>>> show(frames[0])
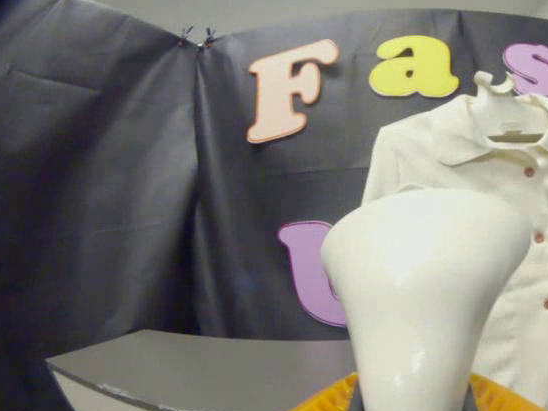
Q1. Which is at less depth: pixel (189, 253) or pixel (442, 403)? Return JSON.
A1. {"value": "pixel (442, 403)"}

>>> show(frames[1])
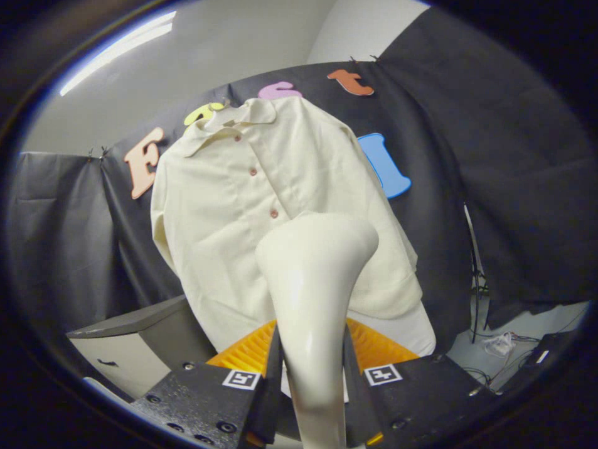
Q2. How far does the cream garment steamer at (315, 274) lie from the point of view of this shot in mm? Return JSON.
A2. {"value_mm": 117}

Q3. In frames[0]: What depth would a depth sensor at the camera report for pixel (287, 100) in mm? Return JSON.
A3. {"value_mm": 766}

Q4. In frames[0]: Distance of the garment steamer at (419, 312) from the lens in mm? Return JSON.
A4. {"value_mm": 100}

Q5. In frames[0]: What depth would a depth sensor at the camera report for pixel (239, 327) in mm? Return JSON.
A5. {"value_mm": 741}

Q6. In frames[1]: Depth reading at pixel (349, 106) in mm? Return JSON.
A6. {"value_mm": 771}

